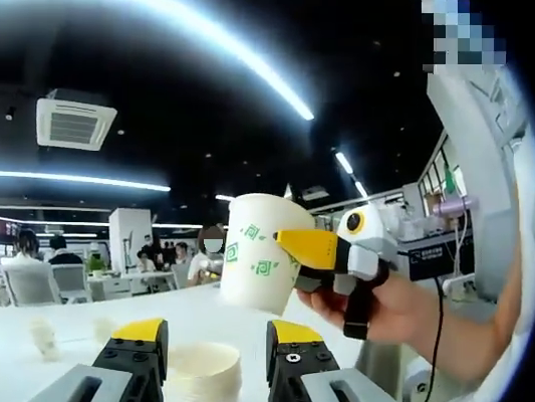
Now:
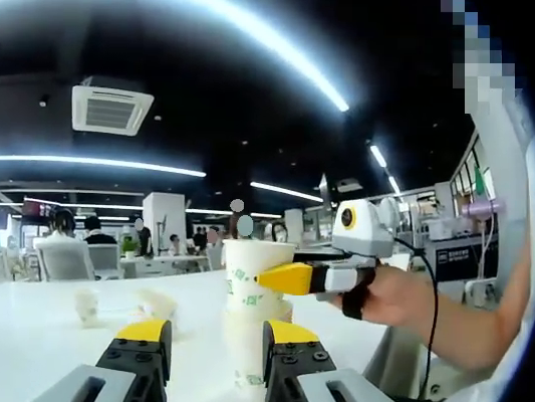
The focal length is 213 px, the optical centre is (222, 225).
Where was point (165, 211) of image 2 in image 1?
[131, 227]
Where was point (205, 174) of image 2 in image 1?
[170, 188]
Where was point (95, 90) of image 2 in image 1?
[59, 104]
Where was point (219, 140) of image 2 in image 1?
[182, 153]
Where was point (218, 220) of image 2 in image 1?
[185, 234]
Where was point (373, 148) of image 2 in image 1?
[339, 154]
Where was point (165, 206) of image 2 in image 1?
[131, 222]
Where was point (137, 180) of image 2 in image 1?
[102, 196]
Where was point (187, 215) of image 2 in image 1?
[153, 230]
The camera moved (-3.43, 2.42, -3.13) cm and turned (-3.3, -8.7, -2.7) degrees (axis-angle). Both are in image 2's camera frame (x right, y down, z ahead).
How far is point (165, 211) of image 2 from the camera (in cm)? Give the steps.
Same point in image 1: (131, 227)
Lens distortion: too large to triangulate
Depth by eye: about 528.2 cm
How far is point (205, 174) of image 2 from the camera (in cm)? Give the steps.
Same point in image 1: (170, 188)
Lens distortion: small
With the camera's turn undone = (170, 188) rotated by (3.3, 8.7, 2.7) degrees = (205, 175)
Disparity in y = 175 - 174 = 1 px, too small to triangulate
Depth by eye: about 440.5 cm
